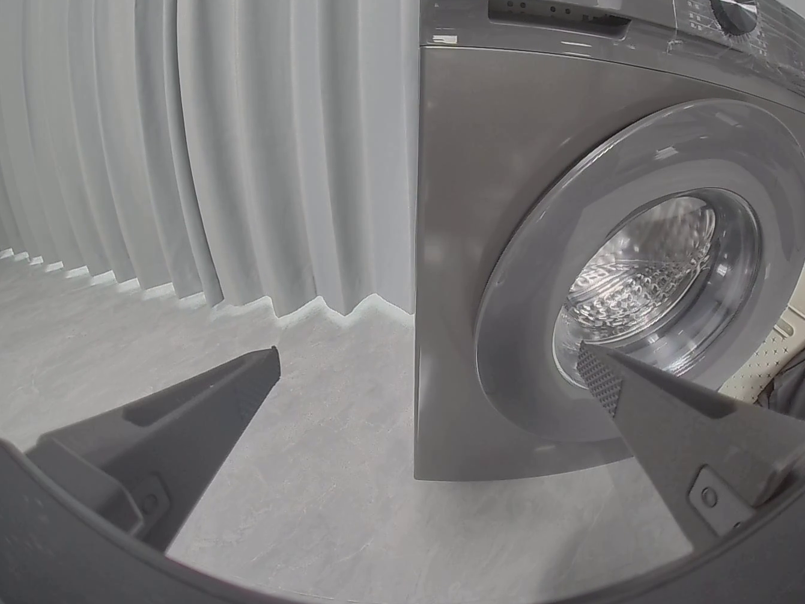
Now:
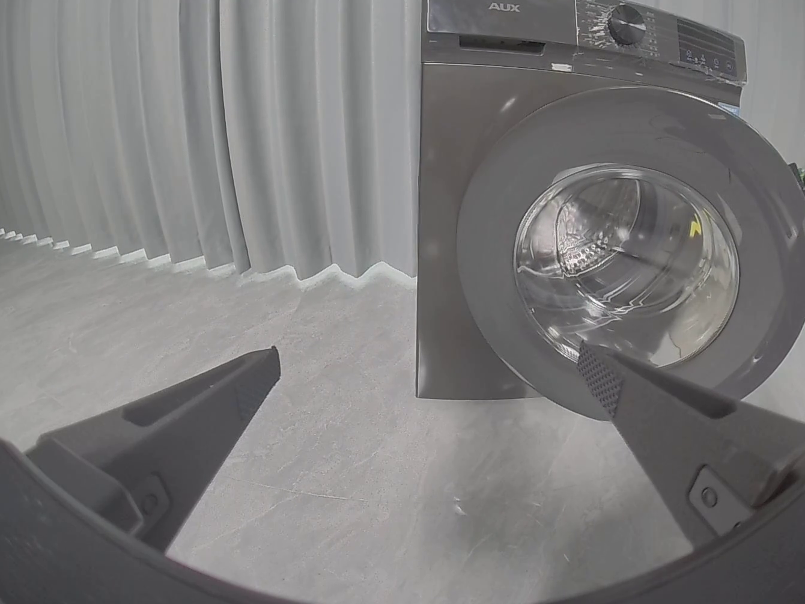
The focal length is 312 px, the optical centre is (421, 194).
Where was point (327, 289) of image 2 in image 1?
[310, 328]
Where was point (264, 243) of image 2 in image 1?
[237, 271]
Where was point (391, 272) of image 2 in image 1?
[385, 306]
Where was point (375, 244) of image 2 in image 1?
[365, 275]
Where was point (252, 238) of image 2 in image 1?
[223, 265]
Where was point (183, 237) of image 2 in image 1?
[151, 260]
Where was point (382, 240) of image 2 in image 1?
[374, 270]
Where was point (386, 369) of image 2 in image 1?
[378, 436]
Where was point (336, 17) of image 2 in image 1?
[314, 2]
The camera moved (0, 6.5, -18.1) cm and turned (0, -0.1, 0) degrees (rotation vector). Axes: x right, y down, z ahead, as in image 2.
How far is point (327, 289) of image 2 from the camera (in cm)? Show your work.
Match in image 1: (310, 328)
Lens distortion: too large to triangulate
Depth by eye ~ 105.1 cm
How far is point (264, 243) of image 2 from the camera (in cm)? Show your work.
Match in image 1: (237, 271)
Lens distortion: too large to triangulate
Depth by eye ~ 106.5 cm
